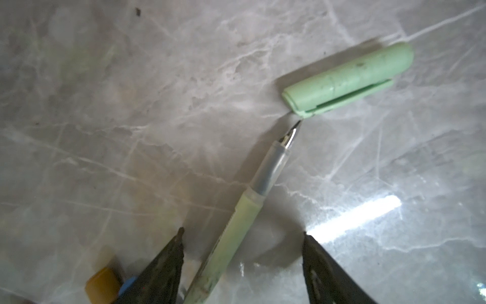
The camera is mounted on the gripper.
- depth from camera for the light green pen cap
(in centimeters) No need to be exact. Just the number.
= 8
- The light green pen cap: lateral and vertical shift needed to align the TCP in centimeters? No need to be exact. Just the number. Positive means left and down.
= -6, -8
